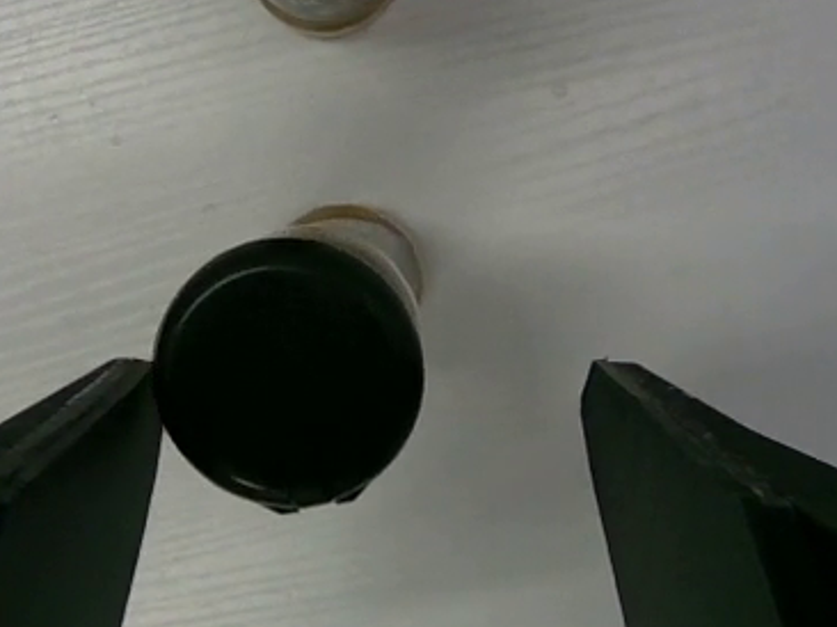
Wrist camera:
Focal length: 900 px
The gripper must shift which way to line up with the black cap at (289, 355), left or right?
left
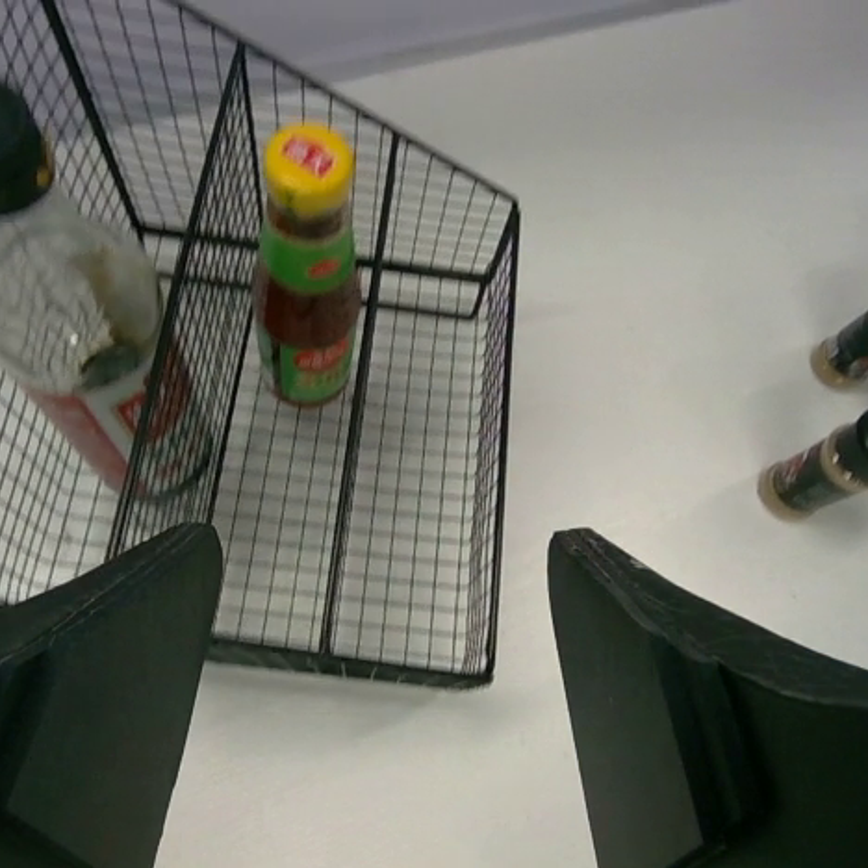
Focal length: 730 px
The gripper must shift which way to line up with the basket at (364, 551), left or right?
left
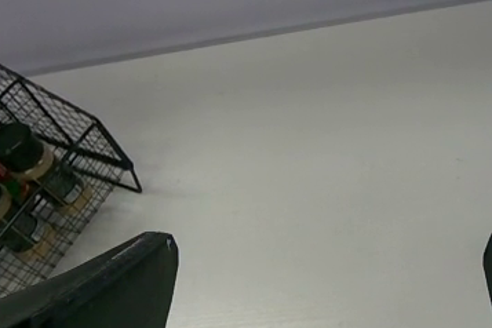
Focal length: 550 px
The gripper must shift which way to line up with the black-capped jar at (31, 160), left or right?
left
